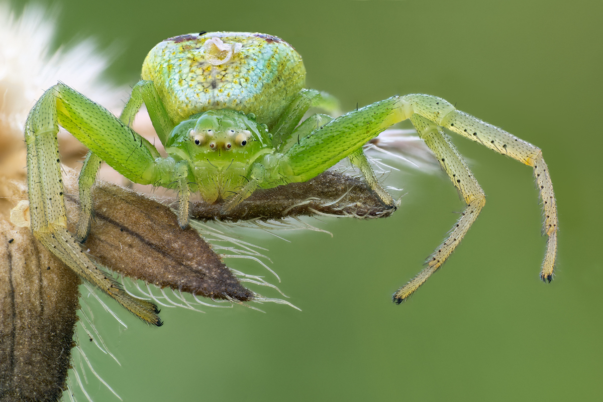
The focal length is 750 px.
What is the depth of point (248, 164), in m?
0.019
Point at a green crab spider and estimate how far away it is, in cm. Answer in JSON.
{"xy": [241, 144], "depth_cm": 1.9}
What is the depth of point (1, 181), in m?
0.018
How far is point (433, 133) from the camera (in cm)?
1.8
